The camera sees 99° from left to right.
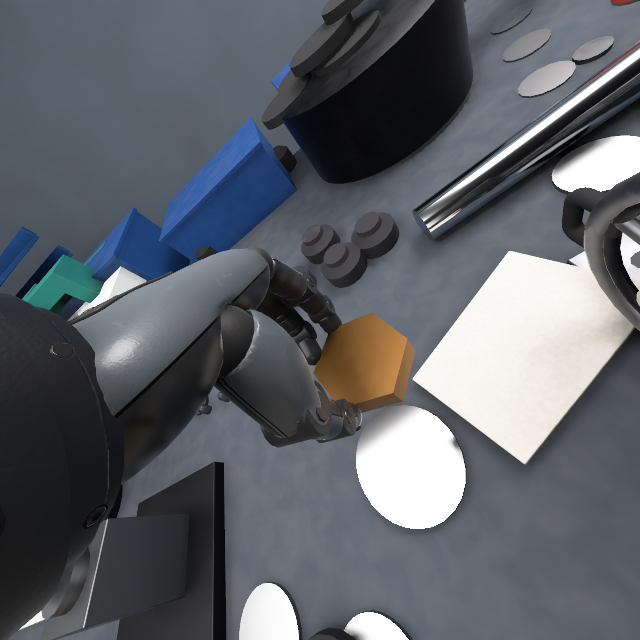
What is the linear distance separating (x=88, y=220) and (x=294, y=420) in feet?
7.141

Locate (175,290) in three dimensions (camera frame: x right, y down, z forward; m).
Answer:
(-0.041, -0.008, 0.076)

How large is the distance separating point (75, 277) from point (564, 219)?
3.973 ft

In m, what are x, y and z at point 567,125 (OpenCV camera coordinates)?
(0.374, -0.294, 0.407)

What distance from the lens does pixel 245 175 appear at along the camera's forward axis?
2.864 feet

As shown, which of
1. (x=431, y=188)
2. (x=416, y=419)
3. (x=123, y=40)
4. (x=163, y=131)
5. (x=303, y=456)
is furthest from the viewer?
(x=163, y=131)

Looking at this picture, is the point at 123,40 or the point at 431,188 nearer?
the point at 431,188

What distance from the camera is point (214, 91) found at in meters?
1.359

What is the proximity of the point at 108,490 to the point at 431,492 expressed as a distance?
1.269ft

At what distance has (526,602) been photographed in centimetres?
26.6

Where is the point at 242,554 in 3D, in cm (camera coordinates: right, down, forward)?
(-13.1, 39.6, 45.5)

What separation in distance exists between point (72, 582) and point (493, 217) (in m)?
0.858

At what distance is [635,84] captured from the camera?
1.257ft

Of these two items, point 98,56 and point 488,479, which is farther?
point 98,56

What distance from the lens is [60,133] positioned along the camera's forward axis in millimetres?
1332

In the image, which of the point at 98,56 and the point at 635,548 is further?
the point at 98,56

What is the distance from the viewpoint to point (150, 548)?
0.450 meters

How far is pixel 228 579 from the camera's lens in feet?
1.474

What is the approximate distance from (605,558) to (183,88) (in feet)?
6.458

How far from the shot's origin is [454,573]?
0.303 m

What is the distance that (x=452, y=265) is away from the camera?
47.7cm

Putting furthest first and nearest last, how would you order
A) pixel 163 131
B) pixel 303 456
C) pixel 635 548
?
pixel 163 131 → pixel 303 456 → pixel 635 548

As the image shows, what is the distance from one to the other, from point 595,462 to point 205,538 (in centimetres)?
58.3
